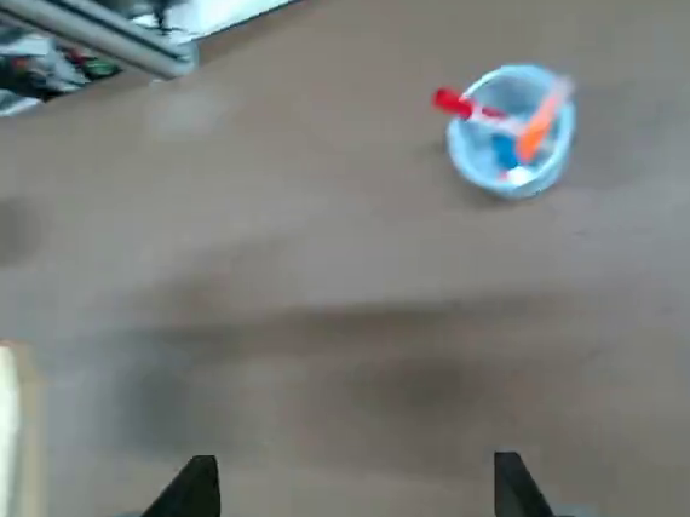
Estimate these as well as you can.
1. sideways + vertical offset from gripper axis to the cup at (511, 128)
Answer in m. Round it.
0.11m to the right and 0.16m up
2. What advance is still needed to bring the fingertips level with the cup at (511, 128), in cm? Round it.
24cm
